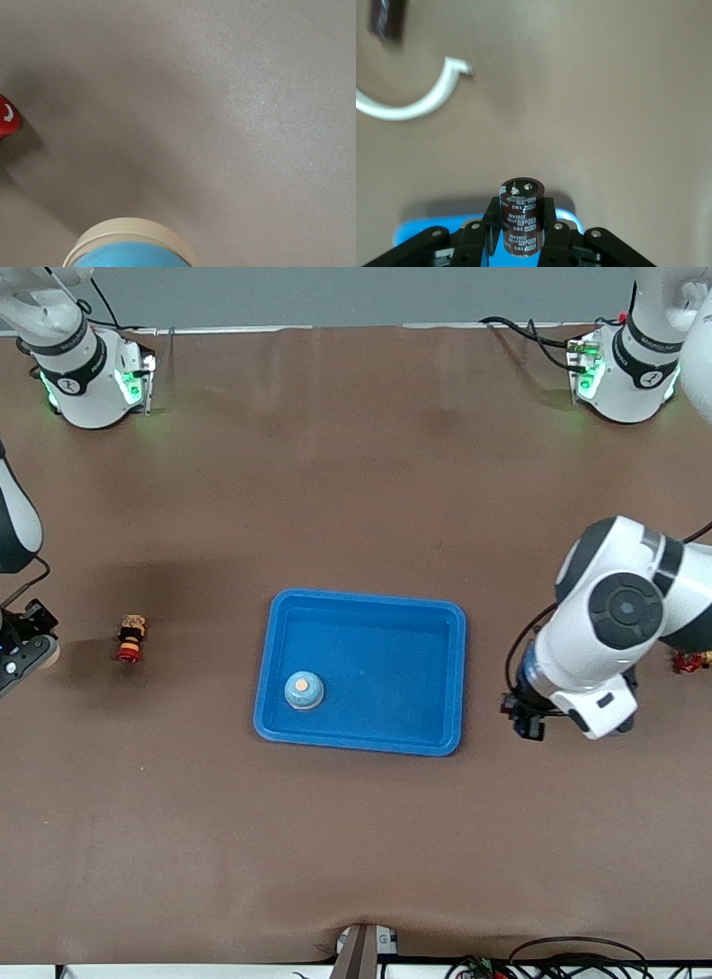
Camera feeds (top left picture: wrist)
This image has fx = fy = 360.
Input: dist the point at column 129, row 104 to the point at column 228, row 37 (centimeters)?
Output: 7.1 cm.
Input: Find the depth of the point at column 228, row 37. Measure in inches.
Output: 8.4 in.
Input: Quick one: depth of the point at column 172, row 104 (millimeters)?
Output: 220 mm.
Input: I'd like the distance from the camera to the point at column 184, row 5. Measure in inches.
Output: 8.3 in.
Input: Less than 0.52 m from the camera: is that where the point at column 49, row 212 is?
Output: Yes.
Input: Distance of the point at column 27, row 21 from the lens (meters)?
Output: 0.213 m.
